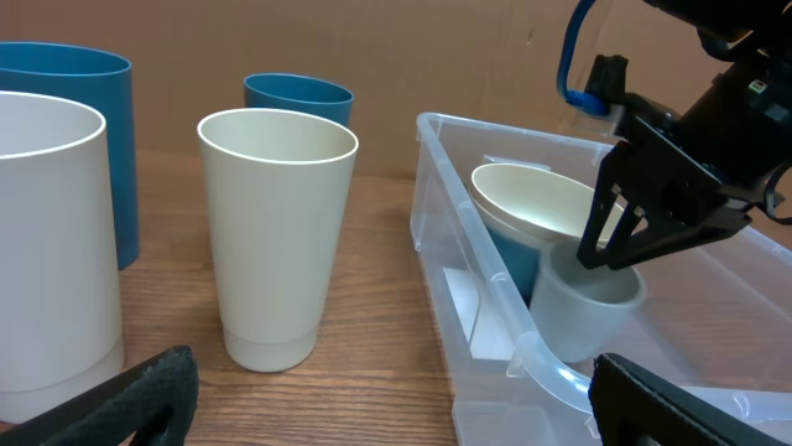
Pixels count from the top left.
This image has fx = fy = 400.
Estimate how far the white bowl @ 529,197 sits to the left or right of the gripper tips.
Answer:
Right 6.1 in.
Which way should I jog the tool to line it up with the blue cup @ 87,78, left or right?
Answer:
Left.
Is the container @ 708,332 less than 30 in from where the fingers end? Reply YES or NO.
Answer:
YES.
Does the TCP fall short of the blue cup @ 87,78 after 17 in along its heading? Reply YES or NO.
Answer:
NO.
What's the depth of the white bowl @ 529,197 in this frame?
Answer:
18.6 in.
Please say distance from gripper finger tip until the cream tumbler @ 298,193.
Answer:
5.2 in.
Would the jaws have to travel up or down in the wrist-cam image to be aimed directly at the blue cup @ 87,78?
Answer:
Up.
